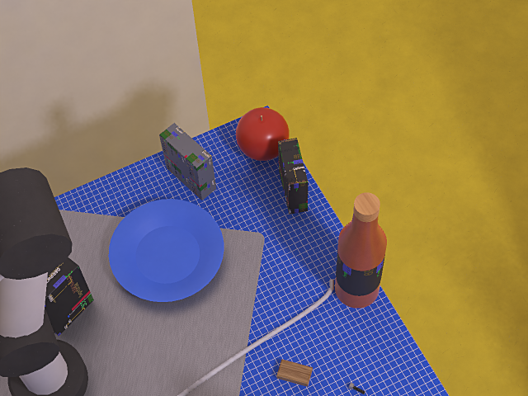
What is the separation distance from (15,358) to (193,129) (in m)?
1.012

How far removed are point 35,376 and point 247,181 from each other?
0.424 metres

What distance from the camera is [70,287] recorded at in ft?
4.158

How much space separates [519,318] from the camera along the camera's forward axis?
1963 mm

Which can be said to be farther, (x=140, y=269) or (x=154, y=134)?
(x=154, y=134)

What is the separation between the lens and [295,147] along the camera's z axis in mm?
1363

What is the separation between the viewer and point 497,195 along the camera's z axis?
210.5cm

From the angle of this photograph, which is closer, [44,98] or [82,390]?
[82,390]

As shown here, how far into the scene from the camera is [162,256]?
53.97 inches

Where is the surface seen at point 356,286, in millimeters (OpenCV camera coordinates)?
(119, 114, 1270)

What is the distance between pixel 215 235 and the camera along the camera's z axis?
4.494 ft

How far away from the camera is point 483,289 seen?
199.7cm

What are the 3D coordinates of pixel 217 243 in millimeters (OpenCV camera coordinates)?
(-64, 63, 1363)

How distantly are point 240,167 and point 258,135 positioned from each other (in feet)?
0.239

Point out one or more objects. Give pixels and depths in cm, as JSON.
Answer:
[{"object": "bottle", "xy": [360, 254], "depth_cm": 120.1}]

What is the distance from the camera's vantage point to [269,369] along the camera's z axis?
1.290 meters

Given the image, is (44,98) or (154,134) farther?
(154,134)

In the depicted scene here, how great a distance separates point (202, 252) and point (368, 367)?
277 mm
